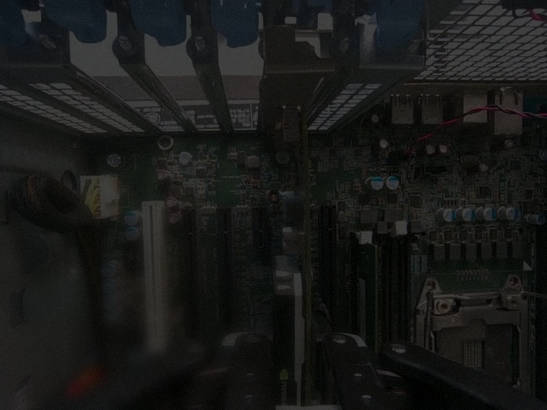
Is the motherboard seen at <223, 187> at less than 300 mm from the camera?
yes

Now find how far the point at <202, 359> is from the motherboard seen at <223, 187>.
124 mm

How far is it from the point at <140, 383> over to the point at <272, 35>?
97 mm

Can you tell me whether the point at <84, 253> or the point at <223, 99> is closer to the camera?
the point at <223, 99>

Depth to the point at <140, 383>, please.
80 mm

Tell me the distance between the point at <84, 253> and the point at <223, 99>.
127 mm

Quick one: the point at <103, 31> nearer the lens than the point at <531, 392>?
yes

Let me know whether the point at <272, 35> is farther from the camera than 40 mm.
yes

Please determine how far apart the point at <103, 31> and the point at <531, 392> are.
302 mm

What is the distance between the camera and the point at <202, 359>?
92 mm

